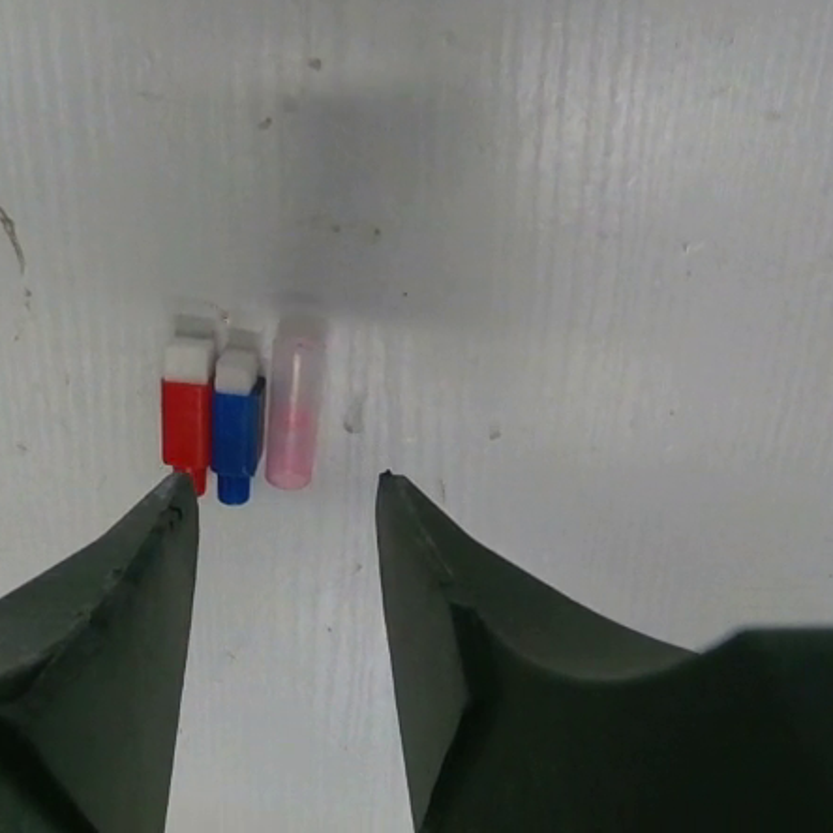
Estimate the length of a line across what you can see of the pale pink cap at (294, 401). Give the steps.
Actual size ≈ 4.5 cm
Opposite edges: (287, 489), (301, 315)
Apparent size = sqrt((301 - 287)^2 + (489 - 315)^2) = 175 px
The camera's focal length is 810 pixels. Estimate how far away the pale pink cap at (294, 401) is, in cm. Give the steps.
Distance from the camera = focal length * actual size / apparent size = 810 * 4.5 / 175 = 20.8 cm
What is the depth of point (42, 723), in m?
0.055
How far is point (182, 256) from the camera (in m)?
0.198
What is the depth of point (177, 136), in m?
0.187
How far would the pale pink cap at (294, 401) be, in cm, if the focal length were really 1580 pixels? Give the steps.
Distance from the camera = focal length * actual size / apparent size = 1580 * 4.5 / 175 = 40.6 cm
